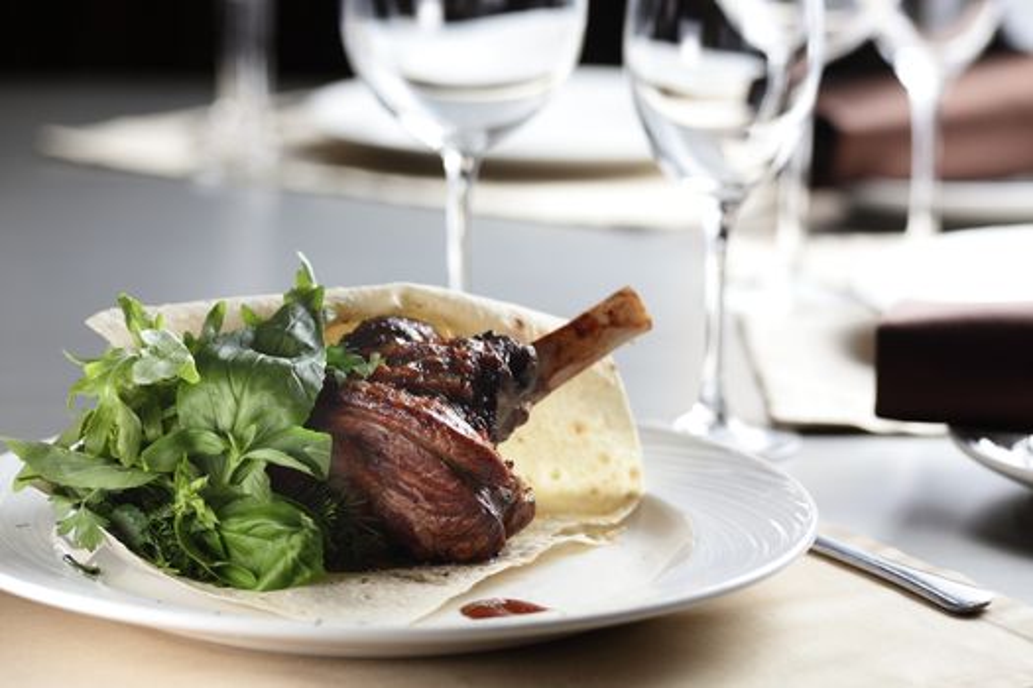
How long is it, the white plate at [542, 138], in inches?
Looks like 9.1in.
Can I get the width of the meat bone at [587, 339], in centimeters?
About 1.7cm across.
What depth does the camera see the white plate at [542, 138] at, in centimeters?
Roughly 204.8cm from the viewpoint.
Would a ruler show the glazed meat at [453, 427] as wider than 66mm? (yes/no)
Yes.
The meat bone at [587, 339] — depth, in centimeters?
Looks like 113.0cm.
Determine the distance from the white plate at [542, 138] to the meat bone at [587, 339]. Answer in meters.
approx 0.928m
